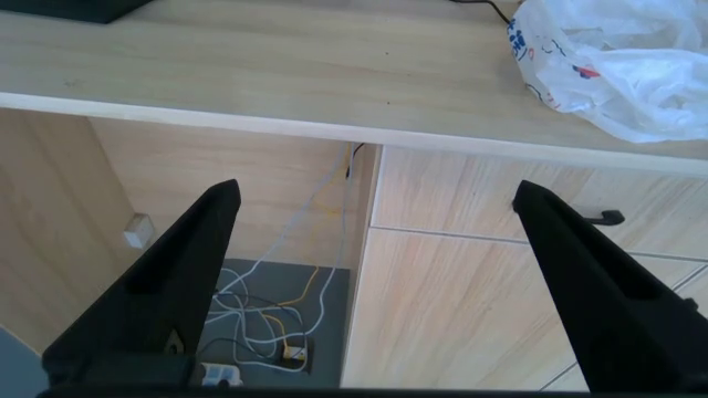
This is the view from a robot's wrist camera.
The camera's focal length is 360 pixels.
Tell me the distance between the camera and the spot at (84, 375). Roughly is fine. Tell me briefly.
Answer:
Close to 6 cm.
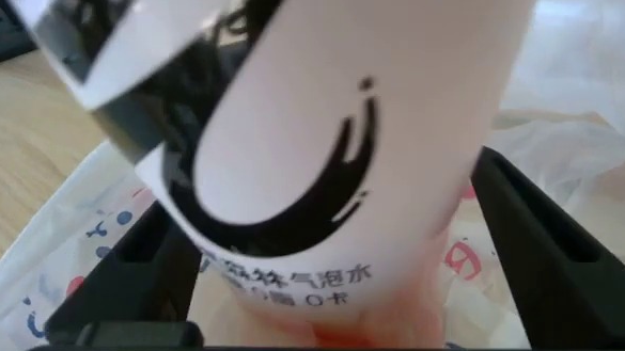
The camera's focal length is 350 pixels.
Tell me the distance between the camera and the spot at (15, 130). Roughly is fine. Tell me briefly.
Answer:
Close to 28 cm.
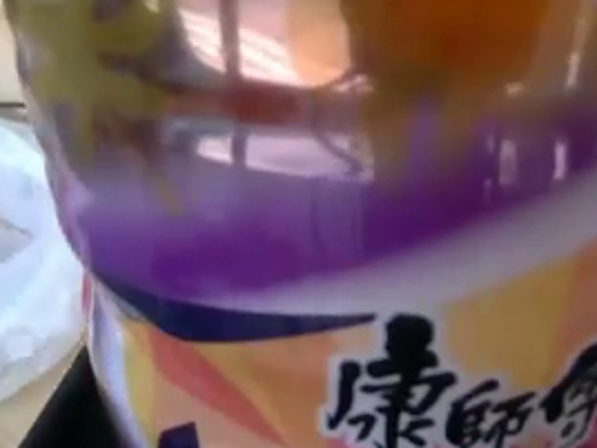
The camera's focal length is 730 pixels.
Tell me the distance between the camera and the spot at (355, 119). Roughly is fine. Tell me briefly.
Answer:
Close to 5 cm.
